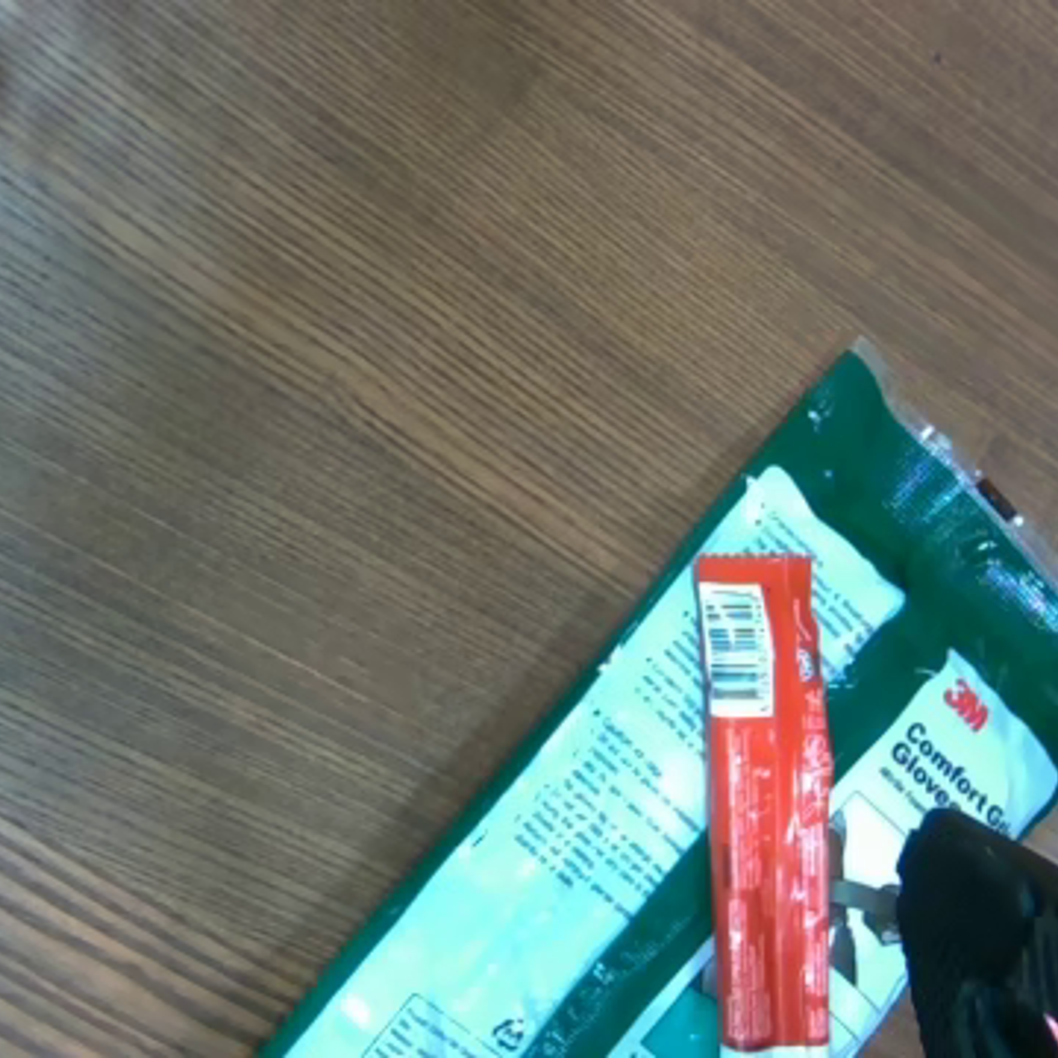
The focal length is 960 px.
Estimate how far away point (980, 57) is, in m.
0.265
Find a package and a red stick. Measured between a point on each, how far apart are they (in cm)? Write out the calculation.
Package: pixel (589, 853), depth ≈ 23.4 cm
Red stick: pixel (759, 794), depth ≈ 22.9 cm
Difference across the image ≈ 4.3 cm
Depth difference = 23.4 - 22.9 = 0.5 cm
Total distance = sqrt(difference across the image^2 + depth difference^2) = sqrt(4.3^2 + 0.5^2) = 4.3 cm
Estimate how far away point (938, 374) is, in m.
0.265
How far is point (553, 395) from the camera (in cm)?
24.1
